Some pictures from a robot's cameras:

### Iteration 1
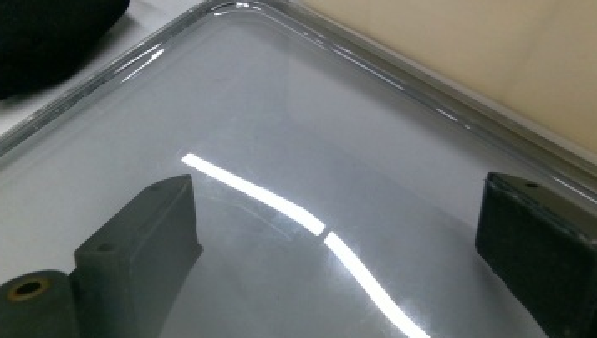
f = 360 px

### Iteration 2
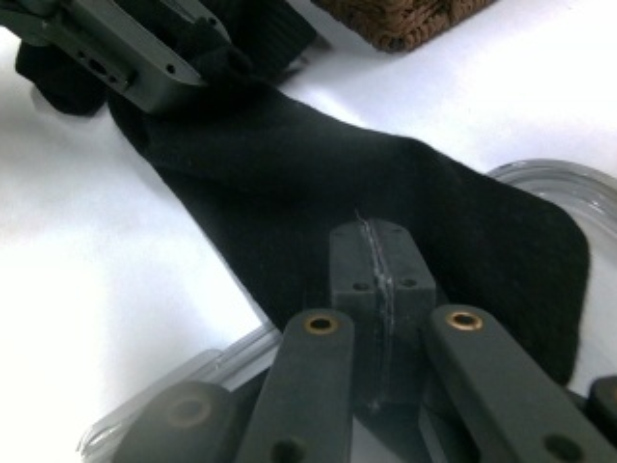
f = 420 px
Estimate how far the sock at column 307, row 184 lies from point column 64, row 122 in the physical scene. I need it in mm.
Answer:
139 mm.
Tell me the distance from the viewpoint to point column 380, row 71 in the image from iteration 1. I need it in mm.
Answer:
139 mm.
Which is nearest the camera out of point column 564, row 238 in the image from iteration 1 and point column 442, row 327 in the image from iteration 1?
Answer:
Point column 564, row 238 in the image from iteration 1.
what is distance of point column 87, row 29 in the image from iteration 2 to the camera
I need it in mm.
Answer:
124 mm.
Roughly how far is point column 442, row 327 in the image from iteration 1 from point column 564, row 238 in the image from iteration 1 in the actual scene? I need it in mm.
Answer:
45 mm.
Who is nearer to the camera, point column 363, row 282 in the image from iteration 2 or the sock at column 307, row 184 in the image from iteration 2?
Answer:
Point column 363, row 282 in the image from iteration 2.
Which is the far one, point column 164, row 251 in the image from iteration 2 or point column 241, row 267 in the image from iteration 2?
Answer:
Point column 164, row 251 in the image from iteration 2.
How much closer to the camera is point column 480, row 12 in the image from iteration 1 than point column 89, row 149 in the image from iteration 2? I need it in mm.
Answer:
74 mm.
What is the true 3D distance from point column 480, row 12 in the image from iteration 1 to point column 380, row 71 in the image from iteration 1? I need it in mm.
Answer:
41 mm.
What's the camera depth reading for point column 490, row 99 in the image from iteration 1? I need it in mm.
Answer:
124 mm.
